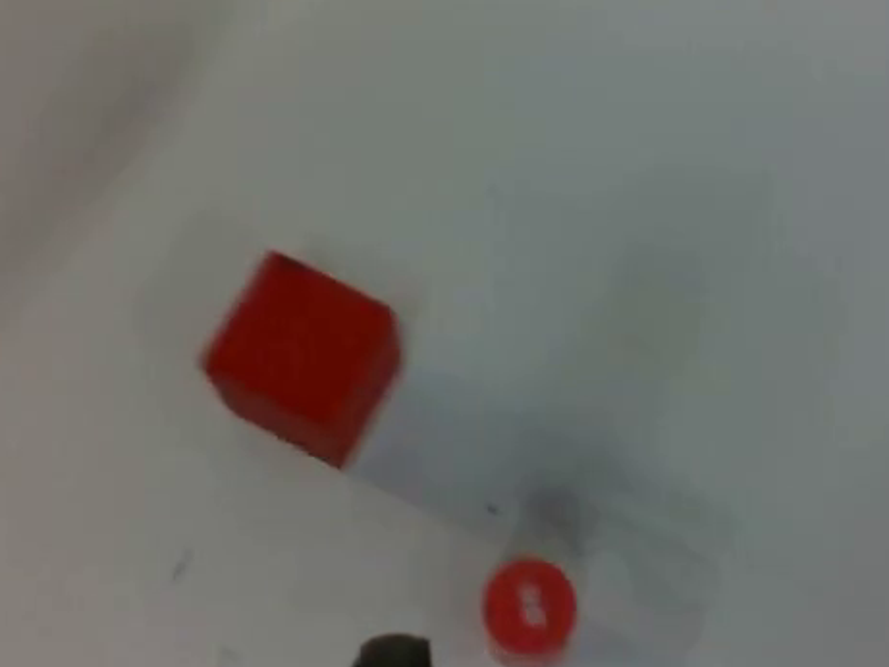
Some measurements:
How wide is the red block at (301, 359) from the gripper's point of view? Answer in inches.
about 2.4 inches
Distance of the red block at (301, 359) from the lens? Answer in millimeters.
about 392 millimeters
